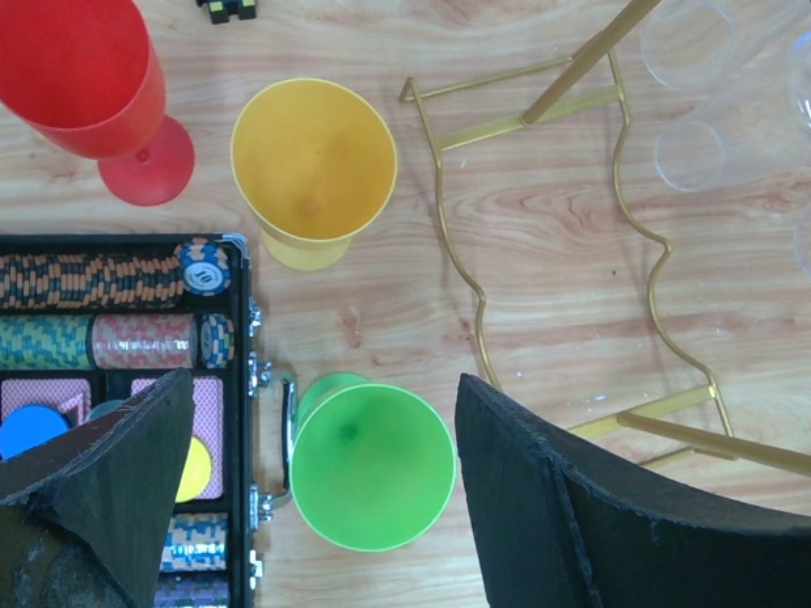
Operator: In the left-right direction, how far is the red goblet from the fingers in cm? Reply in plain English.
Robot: Seen from the wrist camera, the red goblet is offset from the fingertips by 14.9 centimeters to the left.
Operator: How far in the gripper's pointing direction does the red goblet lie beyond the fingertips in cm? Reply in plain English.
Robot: Only counting the approach direction, the red goblet is forward of the fingertip plane by 24.0 centimeters.
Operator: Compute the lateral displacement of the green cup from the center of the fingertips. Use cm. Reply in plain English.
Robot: The left/right displacement of the green cup relative to the tool tip is 2.9 centimeters to the right.
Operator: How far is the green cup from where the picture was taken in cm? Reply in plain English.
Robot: The distance between the lens and the green cup is 35.5 centimeters.
